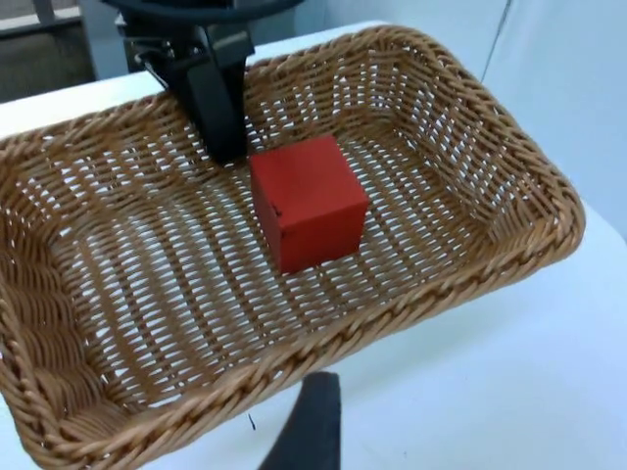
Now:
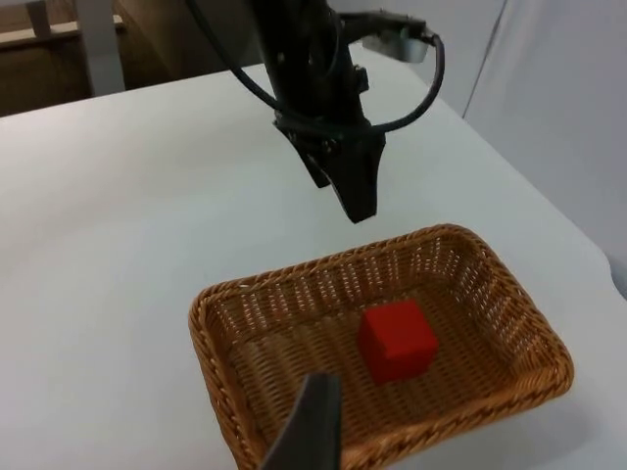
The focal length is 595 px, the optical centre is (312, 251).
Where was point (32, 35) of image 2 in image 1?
[36, 21]
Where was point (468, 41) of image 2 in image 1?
[480, 16]
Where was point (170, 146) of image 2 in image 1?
hidden
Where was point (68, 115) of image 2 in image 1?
[68, 99]
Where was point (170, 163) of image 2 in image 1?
hidden
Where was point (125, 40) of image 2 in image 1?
hidden
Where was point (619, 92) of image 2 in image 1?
out of view
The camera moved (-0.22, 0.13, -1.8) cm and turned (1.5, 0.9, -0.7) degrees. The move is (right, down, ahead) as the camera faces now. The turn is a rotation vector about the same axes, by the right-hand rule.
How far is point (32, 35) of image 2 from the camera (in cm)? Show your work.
Match in image 1: (36, 21)
Lens distortion: small
With the camera's turn undone = (36, 21) rotated by (-1.5, -0.9, 0.7) degrees = (30, 34)
Shift in x = 30 − 32 = -2 px, too small to triangulate
Depth ≈ 207.2 cm
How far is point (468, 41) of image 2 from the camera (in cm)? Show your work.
Match in image 1: (480, 16)
Lens distortion: small
With the camera's turn undone = (480, 16) rotated by (-1.5, -0.9, 0.7) degrees = (471, 37)
Shift in y = 37 − 41 = -4 px, too small to triangulate
Depth ≈ 77.5 cm
